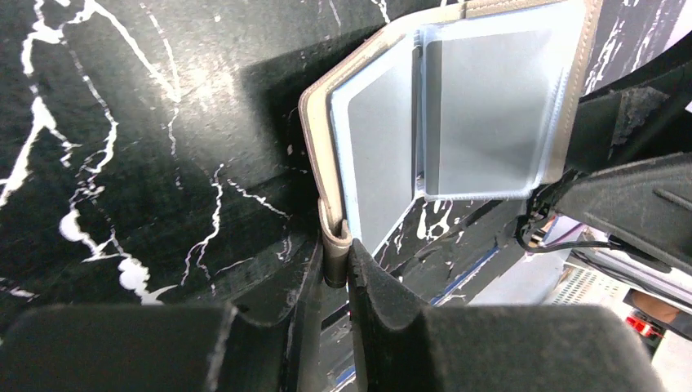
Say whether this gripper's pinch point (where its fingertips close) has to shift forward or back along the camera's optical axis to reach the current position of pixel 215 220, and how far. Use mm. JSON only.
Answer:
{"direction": "back", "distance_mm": 18}

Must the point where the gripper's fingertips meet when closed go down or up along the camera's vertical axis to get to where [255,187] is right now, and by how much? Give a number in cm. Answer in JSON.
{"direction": "up", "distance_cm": 2.2}

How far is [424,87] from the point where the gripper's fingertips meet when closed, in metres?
0.079

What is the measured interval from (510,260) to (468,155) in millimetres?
294

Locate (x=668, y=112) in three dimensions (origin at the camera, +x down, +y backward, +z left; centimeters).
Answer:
(-4.4, -17.6, -16.6)

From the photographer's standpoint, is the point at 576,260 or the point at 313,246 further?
the point at 576,260

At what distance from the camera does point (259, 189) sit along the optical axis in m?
0.138

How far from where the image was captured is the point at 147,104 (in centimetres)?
10.0

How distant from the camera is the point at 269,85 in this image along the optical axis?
122mm

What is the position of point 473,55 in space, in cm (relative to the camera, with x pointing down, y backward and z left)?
(-6.0, -14.7, -5.6)

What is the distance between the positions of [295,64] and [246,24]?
0.073 ft

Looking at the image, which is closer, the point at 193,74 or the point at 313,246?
the point at 193,74

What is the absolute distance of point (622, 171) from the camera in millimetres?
139

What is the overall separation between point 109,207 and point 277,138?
5.9cm

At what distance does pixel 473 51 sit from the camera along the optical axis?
5.74 inches

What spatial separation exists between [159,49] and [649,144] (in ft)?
0.762

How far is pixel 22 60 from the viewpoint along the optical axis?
7.9cm

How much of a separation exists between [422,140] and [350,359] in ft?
0.566

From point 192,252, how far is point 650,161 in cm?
18.3

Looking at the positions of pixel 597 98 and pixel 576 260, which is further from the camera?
pixel 576 260

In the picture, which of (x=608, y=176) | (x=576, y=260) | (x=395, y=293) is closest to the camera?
(x=395, y=293)

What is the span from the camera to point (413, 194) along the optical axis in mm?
192

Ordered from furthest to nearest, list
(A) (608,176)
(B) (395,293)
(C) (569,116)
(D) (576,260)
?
(D) (576,260) → (C) (569,116) → (A) (608,176) → (B) (395,293)

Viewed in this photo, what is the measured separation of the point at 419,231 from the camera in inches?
9.49

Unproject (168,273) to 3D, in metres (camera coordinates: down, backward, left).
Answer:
(0.027, -0.127, 0.062)

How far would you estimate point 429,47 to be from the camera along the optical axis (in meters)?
0.145

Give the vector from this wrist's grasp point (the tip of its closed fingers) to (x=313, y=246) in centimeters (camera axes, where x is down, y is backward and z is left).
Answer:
(-0.1, 2.2, 0.7)
